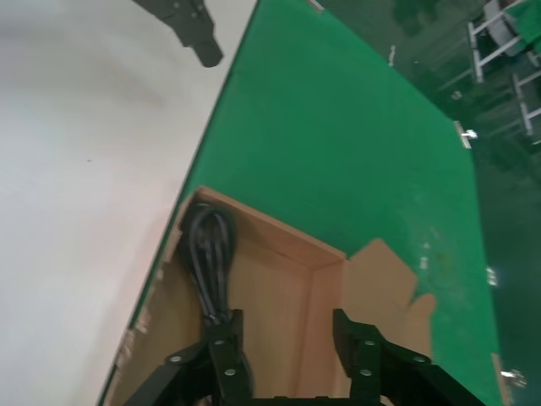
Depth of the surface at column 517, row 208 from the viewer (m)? 2.765
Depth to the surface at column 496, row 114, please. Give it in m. 3.236
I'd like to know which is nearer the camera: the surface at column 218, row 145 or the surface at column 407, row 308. surface at column 218, row 145
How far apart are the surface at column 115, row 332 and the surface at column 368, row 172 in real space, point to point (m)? 0.431
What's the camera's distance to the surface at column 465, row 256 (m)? 0.619
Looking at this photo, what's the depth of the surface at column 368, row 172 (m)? 0.547
